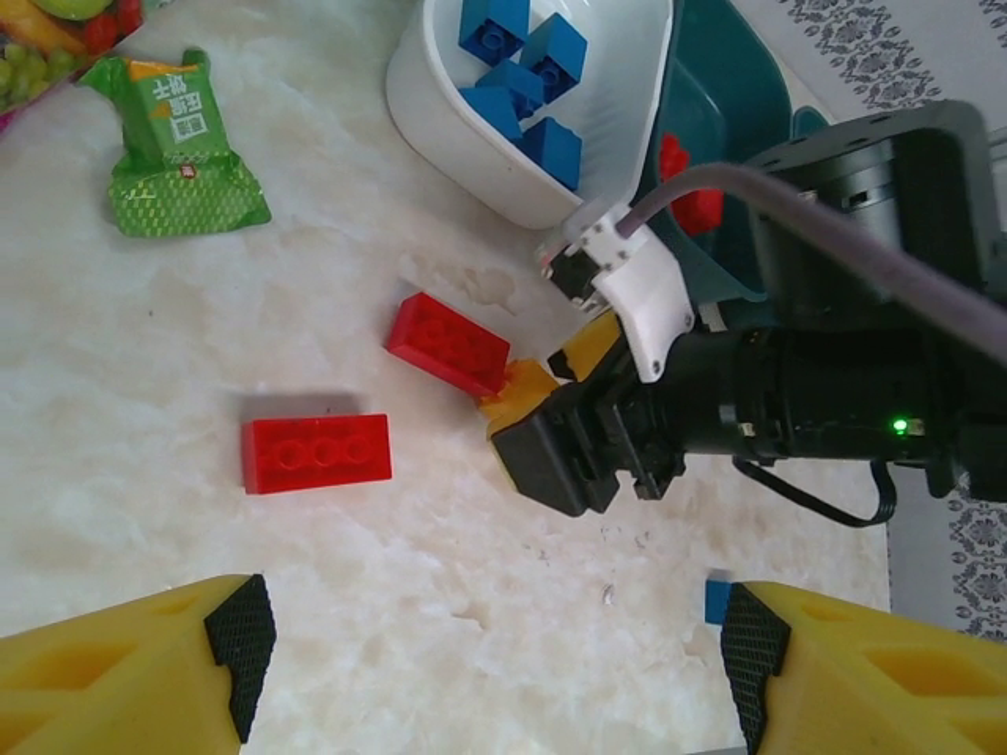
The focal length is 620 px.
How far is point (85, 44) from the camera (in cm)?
23.4
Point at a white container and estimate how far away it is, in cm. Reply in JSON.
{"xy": [609, 109], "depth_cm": 43.4}
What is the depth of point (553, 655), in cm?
37.2
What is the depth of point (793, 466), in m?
0.59
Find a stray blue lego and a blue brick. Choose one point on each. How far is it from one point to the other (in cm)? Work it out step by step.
Stray blue lego: at (494, 24), depth ~ 37.7 cm
Blue brick: at (526, 87), depth ~ 38.0 cm
Gap in the image plane ~ 4.3 cm
Depth gap = 38.0 - 37.7 = 0.3 cm
Straight-line distance = sqrt(gap in the image plane**2 + depth gap**2) = sqrt(4.3**2 + 0.3**2) = 4.3 cm
